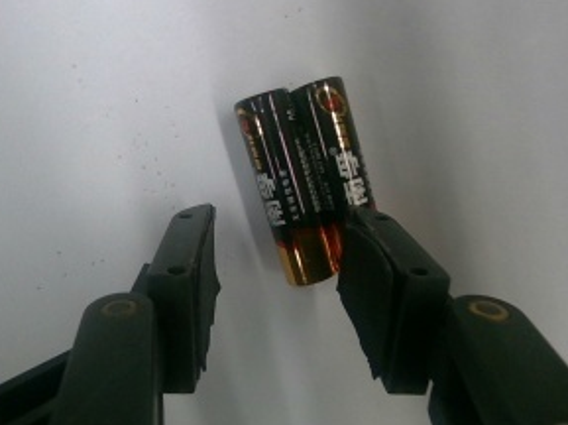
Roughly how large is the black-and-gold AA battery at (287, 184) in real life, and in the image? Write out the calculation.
Actual size: about 4.8 cm
Opposite edges: (260, 94), (316, 280)
Size in pixels = sqrt((316 - 260)^2 + (280 - 94)^2) = 194 px
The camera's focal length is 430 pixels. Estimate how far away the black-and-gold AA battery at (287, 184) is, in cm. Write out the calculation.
Depth = focal length * actual size / size in pixels = 430 * 4.8 / 194 = 10.6 cm
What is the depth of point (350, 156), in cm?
10.4
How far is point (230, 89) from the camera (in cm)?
11.3
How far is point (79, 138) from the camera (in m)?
0.110
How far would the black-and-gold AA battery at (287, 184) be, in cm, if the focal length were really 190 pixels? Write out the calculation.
Depth = focal length * actual size / size in pixels = 190 * 4.8 / 194 = 4.7 cm
